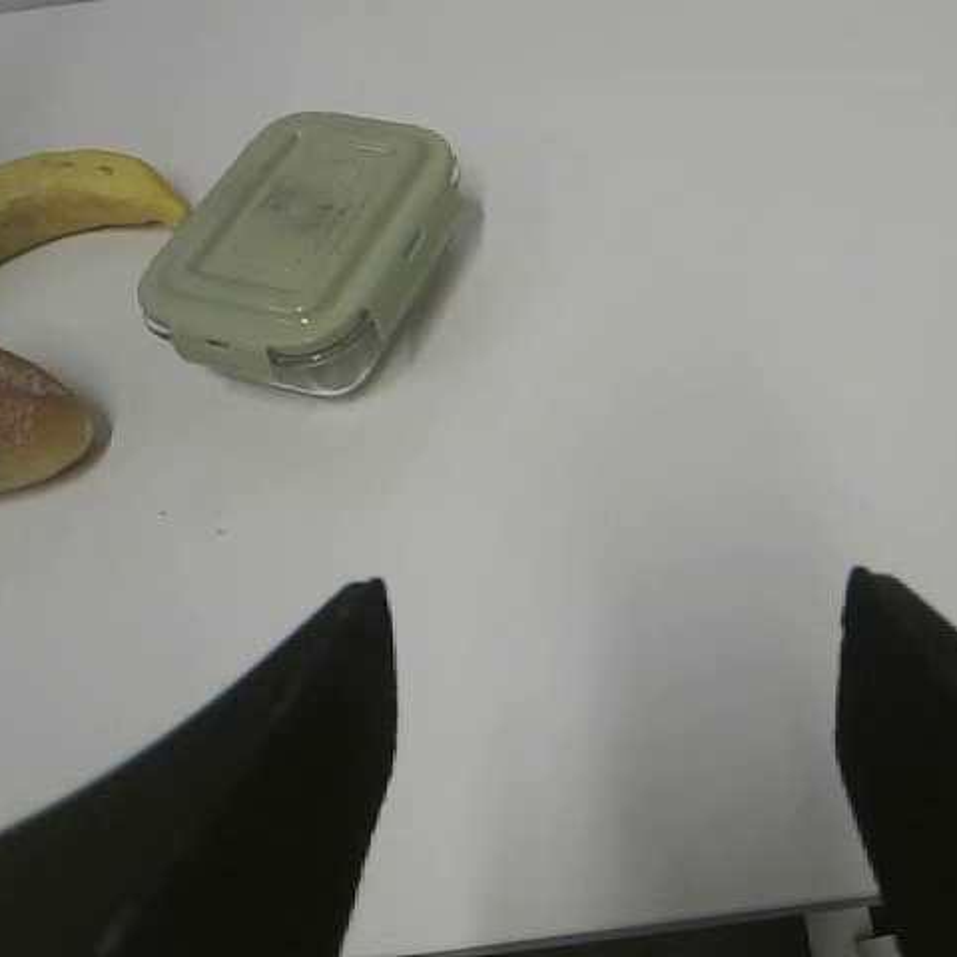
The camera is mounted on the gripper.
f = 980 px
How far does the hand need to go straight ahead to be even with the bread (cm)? About 26.4 cm along the axis.
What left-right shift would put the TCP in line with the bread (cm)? About 22.4 cm left, I think.
